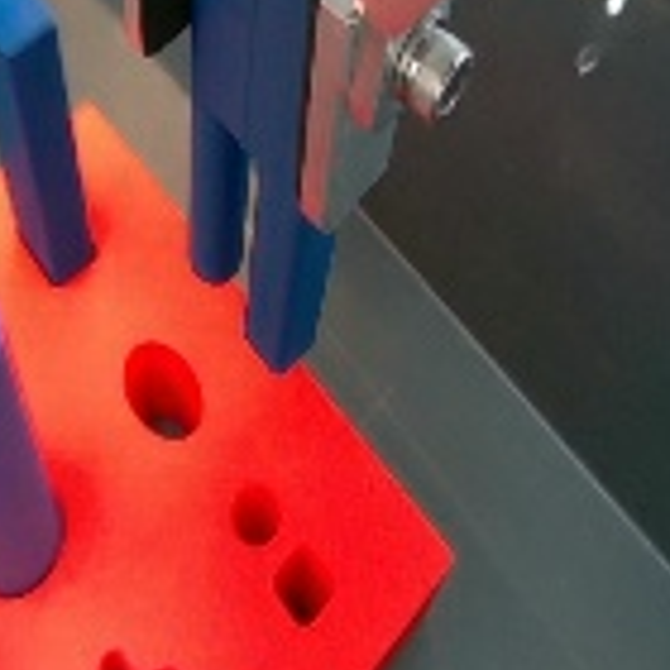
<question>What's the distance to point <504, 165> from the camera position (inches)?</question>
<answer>13.5 in</answer>
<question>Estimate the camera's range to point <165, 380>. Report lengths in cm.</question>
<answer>31.9 cm</answer>
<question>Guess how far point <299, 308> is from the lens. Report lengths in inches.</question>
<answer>7.4 in</answer>
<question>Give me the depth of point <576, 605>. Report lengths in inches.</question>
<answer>13.3 in</answer>
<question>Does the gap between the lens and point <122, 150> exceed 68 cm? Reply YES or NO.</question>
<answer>NO</answer>
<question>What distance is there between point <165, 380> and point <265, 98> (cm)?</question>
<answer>18.6 cm</answer>
